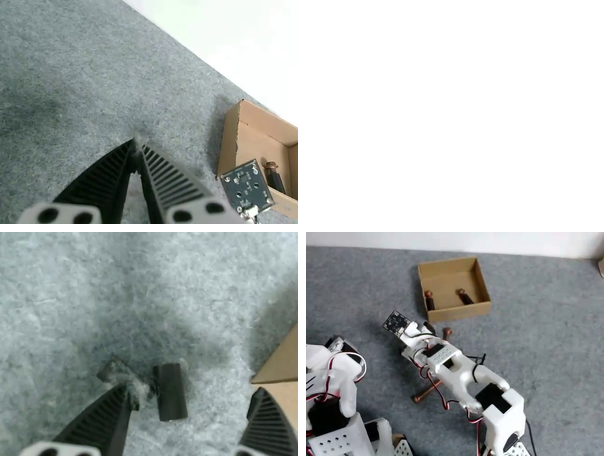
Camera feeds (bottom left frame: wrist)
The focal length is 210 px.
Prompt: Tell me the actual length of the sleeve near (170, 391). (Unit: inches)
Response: ~1.3 inches

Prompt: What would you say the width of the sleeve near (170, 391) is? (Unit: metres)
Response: ~0.017 metres

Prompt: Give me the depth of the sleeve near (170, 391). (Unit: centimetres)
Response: ~12.4 centimetres

